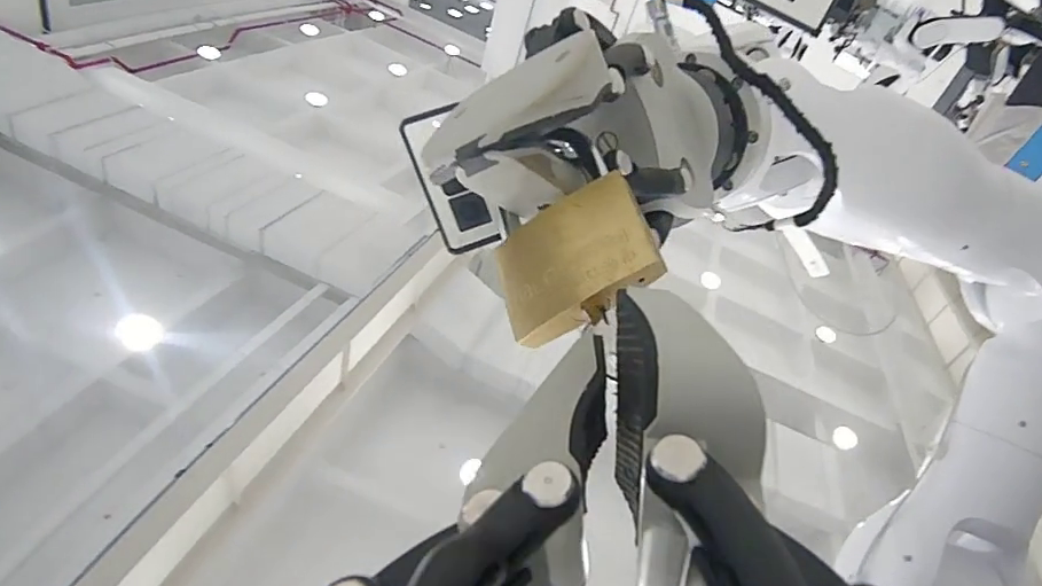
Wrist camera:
8 cm: is the padlock at column 580, row 255 wider than that? True or false?

False.

